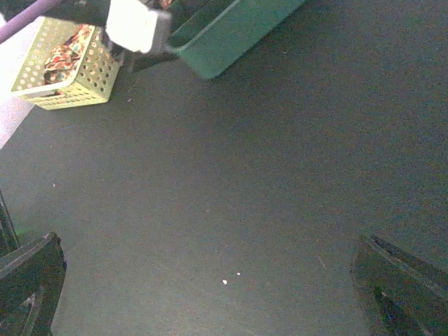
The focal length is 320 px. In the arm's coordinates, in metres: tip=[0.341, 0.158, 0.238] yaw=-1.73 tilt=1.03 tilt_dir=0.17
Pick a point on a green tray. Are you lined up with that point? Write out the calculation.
Green tray: at (266, 6)
Going straight down, the gripper lands at: (331, 291)
Gap right in the picture ≈ -0.012 m
Gap up in the picture ≈ 0.323 m
Picture right, in the arm's axes = (cos(yaw), sin(yaw)) = (cos(-1.73), sin(-1.73)) = (-0.159, -0.987)
Picture up, in the arm's axes = (-sin(yaw), cos(yaw)) = (0.987, -0.159)
Move = gap right × picture right + gap up × picture up = -0.012 × (-0.159, -0.987) + 0.323 × (0.987, -0.159) = (0.321, -0.040) m
New position = tip + move = (0.341, 0.158) + (0.321, -0.040) = (0.662, 0.118) m
Length of the move = √(0.321² + (-0.040)²) = 0.323 m
Lined up (within 0.02 m)? 0.323 ≥ 0.02, so no
